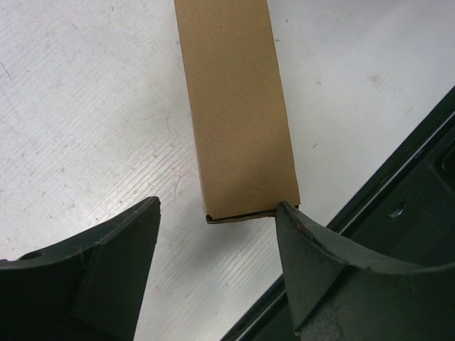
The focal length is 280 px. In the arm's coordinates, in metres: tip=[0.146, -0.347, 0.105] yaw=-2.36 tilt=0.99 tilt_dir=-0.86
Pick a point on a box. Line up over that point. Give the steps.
Box: pixel (247, 170)
Spot straight below the gripper: (216, 205)
Offset right in the picture: about 0.017 m
Offset up in the picture: about 0.020 m
Picture right, in the arm's axes = (cos(yaw), sin(yaw)) = (cos(-2.36), sin(-2.36)) = (-0.710, -0.704)
Picture up, in the arm's axes = (-sin(yaw), cos(yaw)) = (0.704, -0.710)
Move = offset right * picture right + offset up * picture up = 0.017 * (-0.710, -0.704) + 0.020 * (0.704, -0.710) = (0.002, -0.026) m
Target = tip + move = (0.146, -0.347) + (0.002, -0.026) = (0.148, -0.373) m
Distance to move = sqrt(0.002^2 + (-0.026)^2) = 0.026 m
Lined up to begin with (within 0.02 m)? 0.026 >= 0.02, so no
